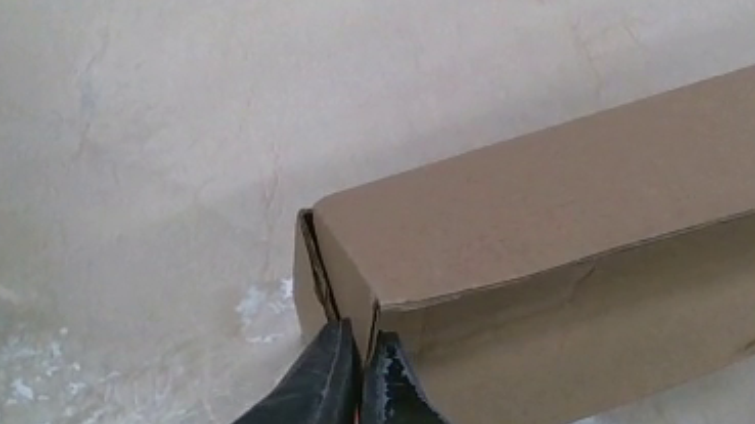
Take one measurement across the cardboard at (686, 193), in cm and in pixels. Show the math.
Real size ≈ 6.3 cm
Edge pixels: (657, 97), (737, 360)
Size in the image = √((737 − 657)² + (360 − 97)²) = 275 px
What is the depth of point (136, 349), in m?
0.334
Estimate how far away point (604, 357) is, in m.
0.170
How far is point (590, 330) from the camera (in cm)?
16.8
